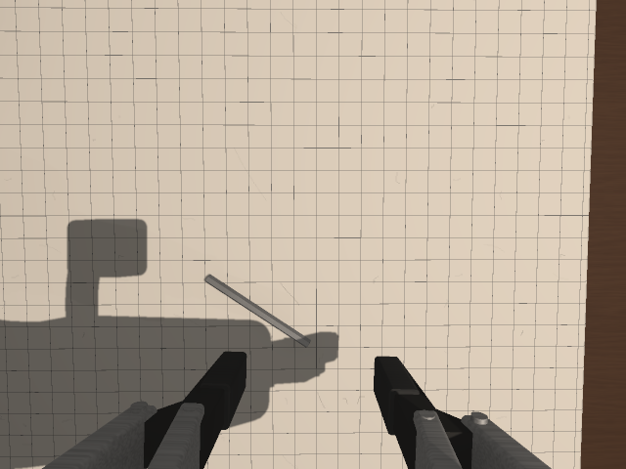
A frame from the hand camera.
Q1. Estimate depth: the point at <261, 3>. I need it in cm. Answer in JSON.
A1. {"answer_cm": 21.1}

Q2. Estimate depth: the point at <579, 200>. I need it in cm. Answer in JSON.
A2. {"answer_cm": 21.8}

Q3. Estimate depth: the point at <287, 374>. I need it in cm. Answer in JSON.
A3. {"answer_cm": 22.1}

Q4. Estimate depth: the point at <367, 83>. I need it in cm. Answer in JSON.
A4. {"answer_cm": 21.4}

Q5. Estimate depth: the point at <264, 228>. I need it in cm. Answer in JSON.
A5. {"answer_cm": 21.7}

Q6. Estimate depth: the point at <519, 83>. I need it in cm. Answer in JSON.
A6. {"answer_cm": 21.5}

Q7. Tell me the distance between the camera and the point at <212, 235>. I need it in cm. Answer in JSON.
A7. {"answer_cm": 21.7}

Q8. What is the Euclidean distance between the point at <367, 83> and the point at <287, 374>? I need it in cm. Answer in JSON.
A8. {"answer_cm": 16.9}

